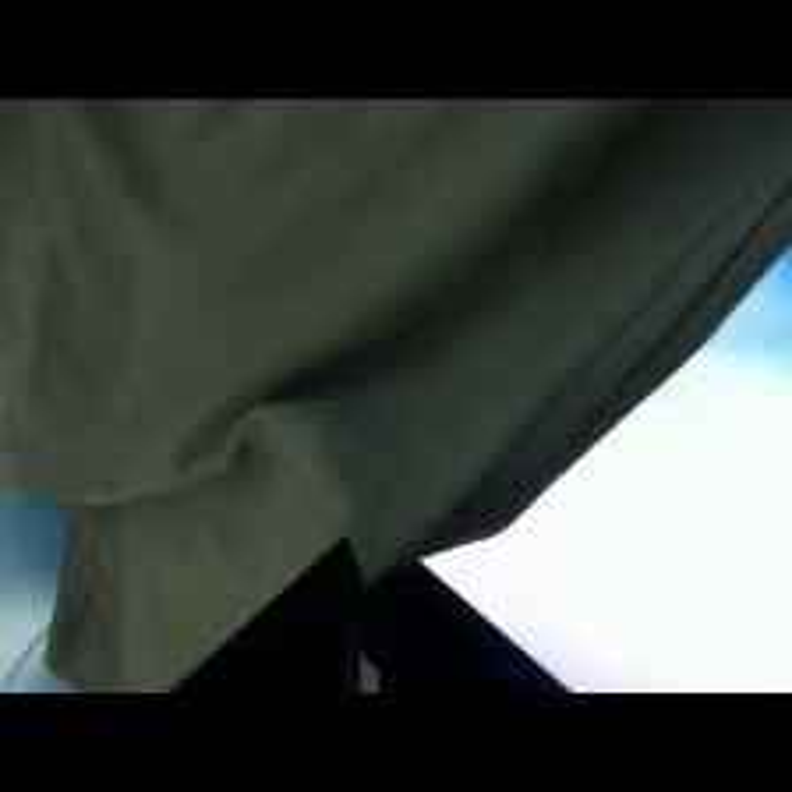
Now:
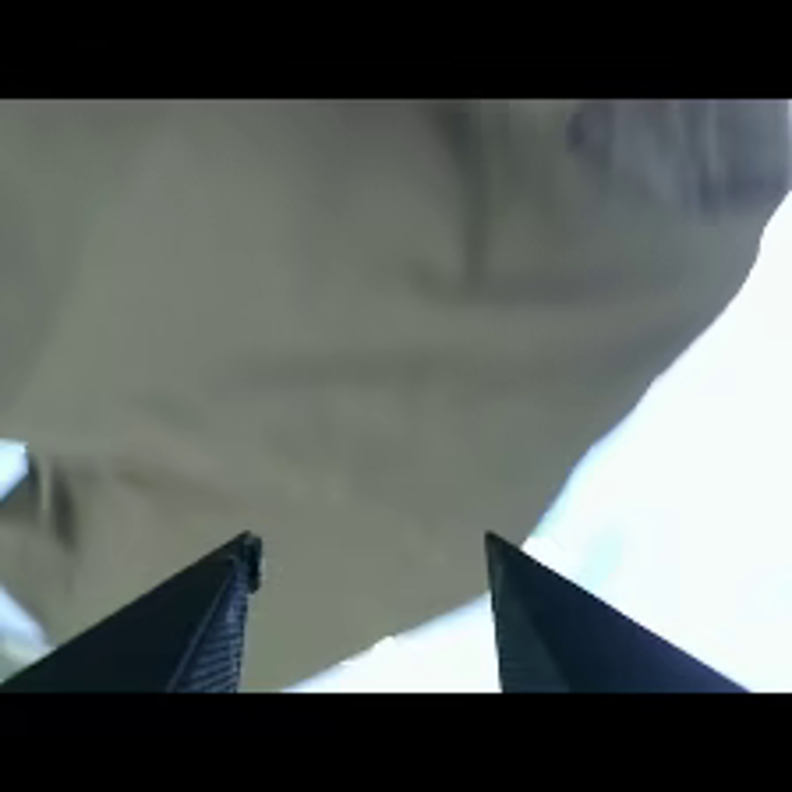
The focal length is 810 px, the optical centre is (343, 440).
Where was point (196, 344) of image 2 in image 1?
[268, 354]
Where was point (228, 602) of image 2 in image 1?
on the gripper
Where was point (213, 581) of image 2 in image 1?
on the gripper
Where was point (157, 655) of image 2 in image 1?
on the gripper
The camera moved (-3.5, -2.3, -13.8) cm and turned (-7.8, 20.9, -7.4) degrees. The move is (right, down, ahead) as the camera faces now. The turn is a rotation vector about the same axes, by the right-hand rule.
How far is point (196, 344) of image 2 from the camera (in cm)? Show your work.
In image 1: (268, 354)
Lens distortion: small
Without the rotation = (268, 354) rotated by (7.8, -20.9, 7.4) degrees = (-40, 192)
Parallax in x = -40 - 196 = -236 px
Pixels from centre = -40 - 343 = -383 px
Depth = (focal length · move right - pixels from centre · move ahead) / parallax = (810 · (-3.5) - (-383) · (-13.8)) / (-236) = (-2835 - 5285.4) / (-236) = -8120.4 / (-236) = 34.4 cm
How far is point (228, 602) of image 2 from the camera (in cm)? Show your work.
In image 1: it moves with the camera, so can't triangulate
Depth by eye ≈ 16.7 cm
